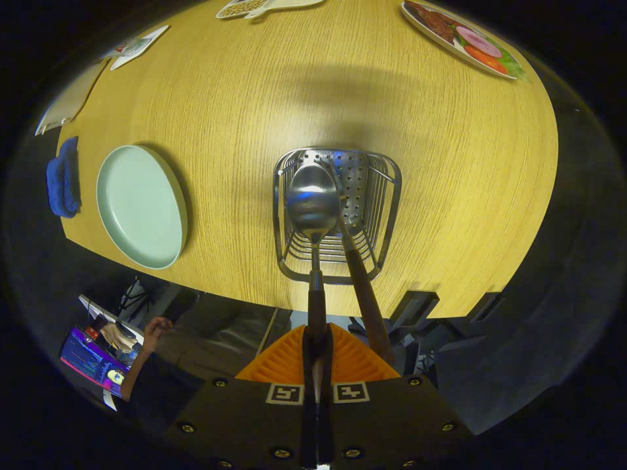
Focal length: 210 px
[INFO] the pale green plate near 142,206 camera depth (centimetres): 24
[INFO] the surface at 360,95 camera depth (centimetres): 17
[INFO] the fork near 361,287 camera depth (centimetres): 14
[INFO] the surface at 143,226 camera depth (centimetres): 26
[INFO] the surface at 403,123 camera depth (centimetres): 18
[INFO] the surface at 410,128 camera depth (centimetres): 18
